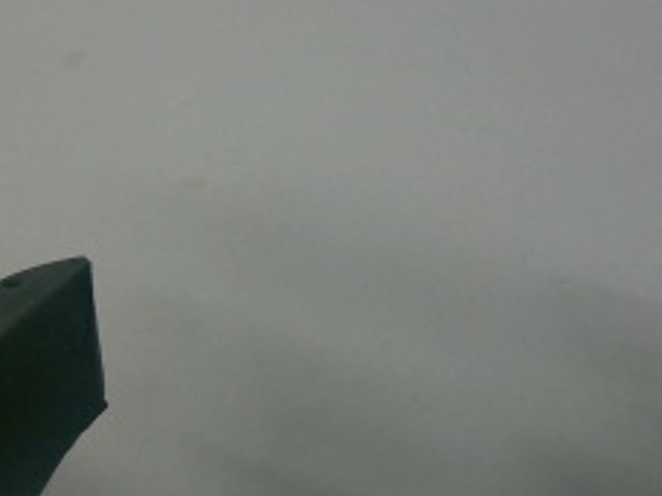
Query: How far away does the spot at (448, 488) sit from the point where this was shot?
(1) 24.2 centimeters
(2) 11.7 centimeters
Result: (2)
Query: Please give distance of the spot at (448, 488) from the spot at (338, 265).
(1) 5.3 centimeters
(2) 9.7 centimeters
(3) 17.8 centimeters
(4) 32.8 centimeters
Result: (1)
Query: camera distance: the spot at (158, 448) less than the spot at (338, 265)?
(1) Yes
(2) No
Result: (1)
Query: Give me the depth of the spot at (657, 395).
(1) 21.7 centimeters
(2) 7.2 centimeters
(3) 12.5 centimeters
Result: (3)
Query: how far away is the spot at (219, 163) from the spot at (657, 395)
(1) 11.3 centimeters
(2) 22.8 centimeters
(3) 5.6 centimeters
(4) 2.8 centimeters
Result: (1)
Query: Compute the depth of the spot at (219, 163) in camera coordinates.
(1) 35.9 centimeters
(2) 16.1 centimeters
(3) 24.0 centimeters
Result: (2)
